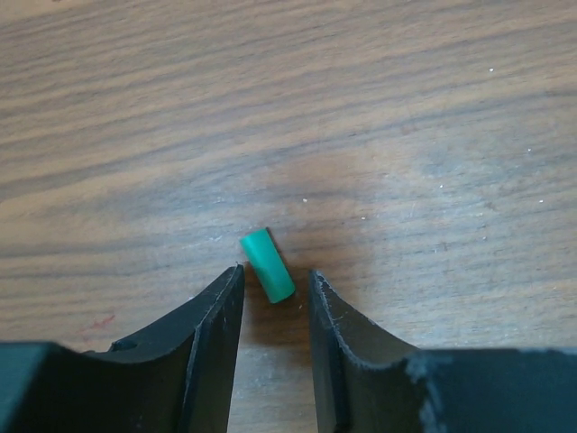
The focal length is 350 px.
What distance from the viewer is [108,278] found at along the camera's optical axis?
0.161 m

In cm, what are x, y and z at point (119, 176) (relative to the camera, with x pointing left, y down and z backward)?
(7.9, -1.9, -15.8)

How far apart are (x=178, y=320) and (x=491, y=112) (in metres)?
0.137

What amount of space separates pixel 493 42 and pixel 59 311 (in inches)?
8.77

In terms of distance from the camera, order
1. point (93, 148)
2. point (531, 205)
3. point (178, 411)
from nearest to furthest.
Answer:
point (178, 411) < point (531, 205) < point (93, 148)

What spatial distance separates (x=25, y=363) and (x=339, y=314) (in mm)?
73

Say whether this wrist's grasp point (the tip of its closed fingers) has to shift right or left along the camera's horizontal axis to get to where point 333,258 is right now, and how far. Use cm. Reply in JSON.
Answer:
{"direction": "right", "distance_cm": 2.4}

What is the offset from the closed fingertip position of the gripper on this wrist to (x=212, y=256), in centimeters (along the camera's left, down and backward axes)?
(2.8, -0.8, -0.6)

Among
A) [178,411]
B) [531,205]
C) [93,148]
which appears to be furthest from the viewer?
[93,148]

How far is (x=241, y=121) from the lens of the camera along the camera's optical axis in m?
0.151

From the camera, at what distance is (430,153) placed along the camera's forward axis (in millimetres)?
142

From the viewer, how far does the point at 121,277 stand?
160 millimetres

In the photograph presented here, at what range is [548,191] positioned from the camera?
0.138m

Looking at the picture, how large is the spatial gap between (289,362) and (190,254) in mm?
64

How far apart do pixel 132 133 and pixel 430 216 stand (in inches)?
5.28

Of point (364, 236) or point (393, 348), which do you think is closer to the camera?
point (393, 348)

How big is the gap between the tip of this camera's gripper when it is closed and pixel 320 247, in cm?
2.3

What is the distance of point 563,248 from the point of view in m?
0.138

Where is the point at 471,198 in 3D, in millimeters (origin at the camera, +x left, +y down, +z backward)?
(-72, -9, -141)

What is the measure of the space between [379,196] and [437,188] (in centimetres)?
2.4

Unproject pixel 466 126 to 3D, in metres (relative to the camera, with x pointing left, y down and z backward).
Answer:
(-0.069, -0.037, -0.140)

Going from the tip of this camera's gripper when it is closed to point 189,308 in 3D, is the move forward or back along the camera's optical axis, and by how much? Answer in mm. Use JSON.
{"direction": "back", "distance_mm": 51}

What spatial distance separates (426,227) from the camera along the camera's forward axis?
143 millimetres

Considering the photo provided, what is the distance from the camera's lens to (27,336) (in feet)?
0.546

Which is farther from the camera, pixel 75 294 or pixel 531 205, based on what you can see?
pixel 75 294

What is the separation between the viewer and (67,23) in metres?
0.159
